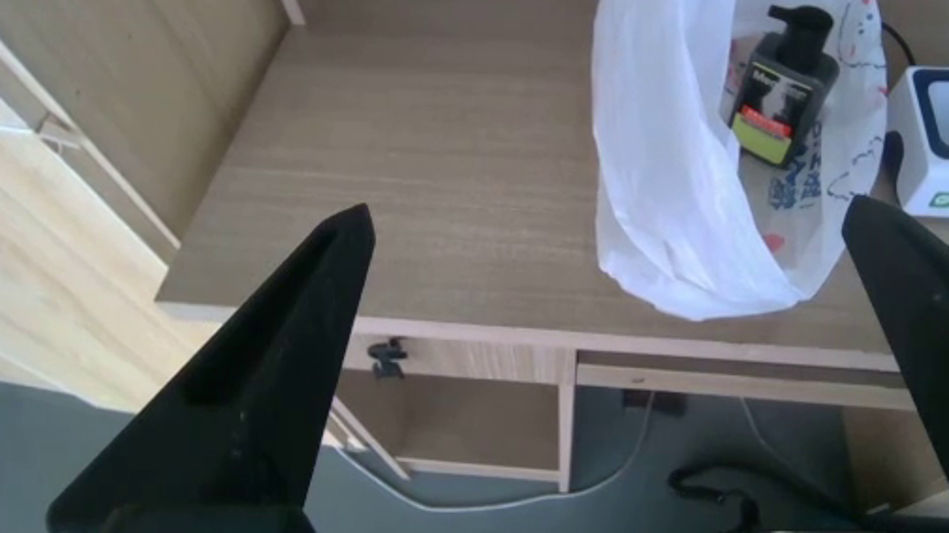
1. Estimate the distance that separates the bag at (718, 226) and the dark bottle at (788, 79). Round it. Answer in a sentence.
It comes to 7 inches.
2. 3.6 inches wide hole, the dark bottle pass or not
Yes.
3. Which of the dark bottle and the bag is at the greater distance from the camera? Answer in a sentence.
The farther one is the dark bottle.
